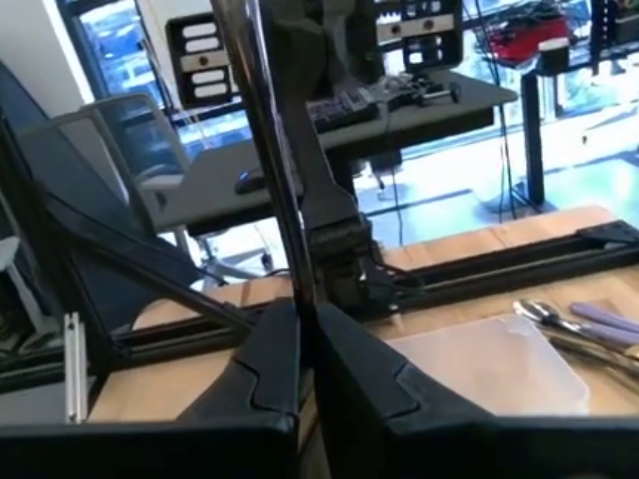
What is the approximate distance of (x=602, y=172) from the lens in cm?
279.1

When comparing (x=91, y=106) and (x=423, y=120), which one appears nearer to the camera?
(x=423, y=120)

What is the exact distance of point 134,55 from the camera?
320.5 centimetres

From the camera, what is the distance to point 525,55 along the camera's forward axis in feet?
7.43

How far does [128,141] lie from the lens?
1.98 meters

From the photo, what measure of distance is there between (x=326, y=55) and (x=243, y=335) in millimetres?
464

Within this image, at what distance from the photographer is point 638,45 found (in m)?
1.98

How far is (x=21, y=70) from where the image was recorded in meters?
2.91

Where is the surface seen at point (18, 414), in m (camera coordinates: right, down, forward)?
(-0.421, 0.246, 0.629)

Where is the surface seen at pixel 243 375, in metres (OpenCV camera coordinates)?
(-0.011, 0.020, 0.068)

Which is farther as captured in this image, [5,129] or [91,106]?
[91,106]

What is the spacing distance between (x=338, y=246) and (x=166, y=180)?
4.978 feet

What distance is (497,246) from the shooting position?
2.405ft

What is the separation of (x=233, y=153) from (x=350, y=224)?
2.950 ft

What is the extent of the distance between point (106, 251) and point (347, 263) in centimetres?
31.1

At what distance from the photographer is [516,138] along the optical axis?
2860mm

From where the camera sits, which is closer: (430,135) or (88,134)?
(430,135)
